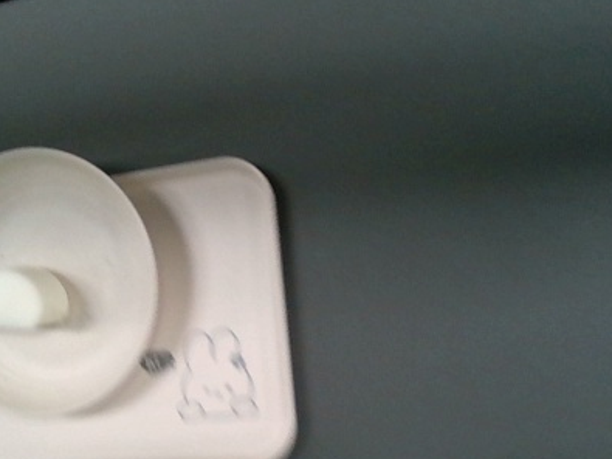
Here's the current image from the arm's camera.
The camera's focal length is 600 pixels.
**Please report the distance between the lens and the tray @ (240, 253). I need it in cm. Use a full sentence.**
The depth of the tray @ (240, 253) is 43.7 cm.

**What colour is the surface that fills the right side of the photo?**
The surface is dark grey.

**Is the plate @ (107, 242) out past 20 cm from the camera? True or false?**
True

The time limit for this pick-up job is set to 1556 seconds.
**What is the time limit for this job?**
1556 seconds

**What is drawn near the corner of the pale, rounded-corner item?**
a simple rabbit outline

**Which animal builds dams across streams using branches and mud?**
Beavers build dams across streams using branches and mud.

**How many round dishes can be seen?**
There is one round dish.

